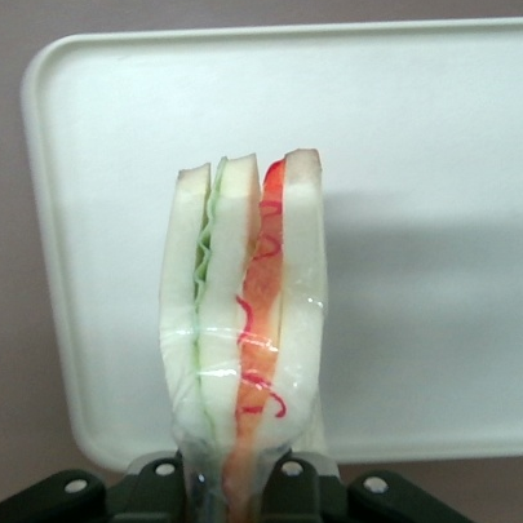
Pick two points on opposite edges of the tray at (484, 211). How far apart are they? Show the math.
Physical span ≈ 27.1 cm
Edges: (354, 25), (370, 460)
Span in the image = √((370 − 354)² + (460 − 25)²) = 435 px
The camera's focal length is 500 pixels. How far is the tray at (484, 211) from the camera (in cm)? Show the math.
Distance from the camera = focal length × physical span / span in the image = 500 × 27.1 / 435 = 31.1 cm
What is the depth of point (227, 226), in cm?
15.1
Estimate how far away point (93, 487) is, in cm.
10.9
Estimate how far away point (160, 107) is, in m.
0.28
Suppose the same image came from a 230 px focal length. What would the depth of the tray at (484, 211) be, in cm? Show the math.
Distance from the camera = focal length × physical span / span in the image = 230 × 27.1 / 435 = 14.3 cm
